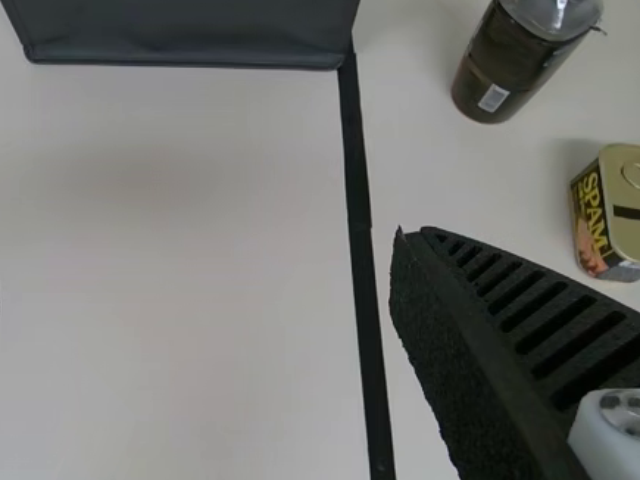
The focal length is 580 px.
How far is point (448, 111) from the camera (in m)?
0.524
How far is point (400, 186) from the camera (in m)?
0.490
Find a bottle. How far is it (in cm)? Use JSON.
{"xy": [546, 9], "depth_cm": 41.0}
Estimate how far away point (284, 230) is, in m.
0.471
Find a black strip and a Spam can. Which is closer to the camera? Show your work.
Black strip: pixel (349, 94), depth ≈ 52.9 cm
Spam can: pixel (624, 200), depth ≈ 43.6 cm
Compare the depths: 43.6 < 52.9
Closer to the camera: Spam can
